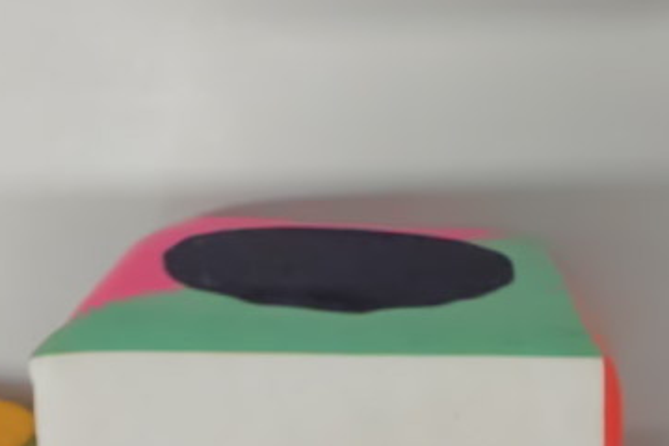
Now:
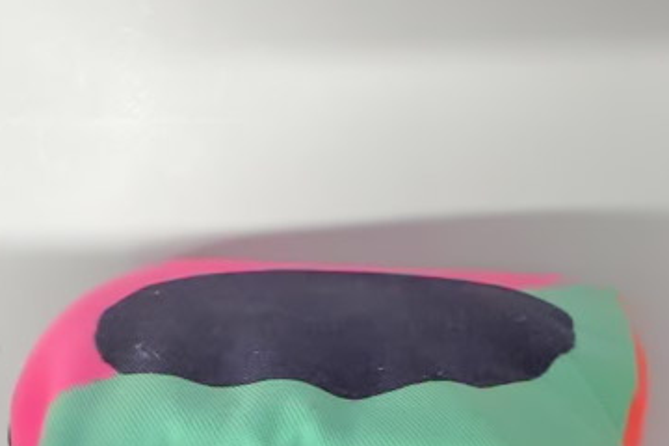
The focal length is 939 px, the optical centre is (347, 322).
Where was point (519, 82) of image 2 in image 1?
[485, 67]
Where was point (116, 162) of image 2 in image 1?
[165, 130]
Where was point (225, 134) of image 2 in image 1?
[252, 108]
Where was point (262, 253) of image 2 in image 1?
[281, 204]
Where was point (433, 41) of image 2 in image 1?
[418, 34]
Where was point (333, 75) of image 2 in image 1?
[338, 61]
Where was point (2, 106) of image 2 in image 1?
[76, 85]
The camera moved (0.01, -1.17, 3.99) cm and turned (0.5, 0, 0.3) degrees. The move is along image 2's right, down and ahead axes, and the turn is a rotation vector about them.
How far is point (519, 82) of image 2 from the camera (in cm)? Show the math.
Same point in image 1: (485, 67)
Lens distortion: small
With the camera's turn undone = (485, 67) rotated by (-0.5, 0, -0.3) degrees = (483, 75)
Disparity in x = 483 - 519 = -36 px
Pixels from centre = 483 - 347 = 136 px
Depth = (focal length * move right - pixels from centre * move ahead) / disparity = (939 * 0.01 - 136 * 3.99) / (-36) = (9.39 - 542.64) / (-36) = -533.25 / (-36) = 14.8 cm
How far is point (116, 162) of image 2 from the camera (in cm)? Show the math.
Same point in image 1: (165, 130)
Lens distortion: small
With the camera's turn undone = (165, 130) rotated by (-0.5, 0, -0.3) degrees = (164, 139)
Disparity in x = 164 - 116 = 48 px
Pixels from centre = 164 - 347 = -183 px
Depth = (focal length * move right - pixels from centre * move ahead) / disparity = (939 * 0.01 - (-183) * 3.99) / 48 = (9.39 - (-730.17)) / 48 = 739.56 / 48 = 15.4 cm
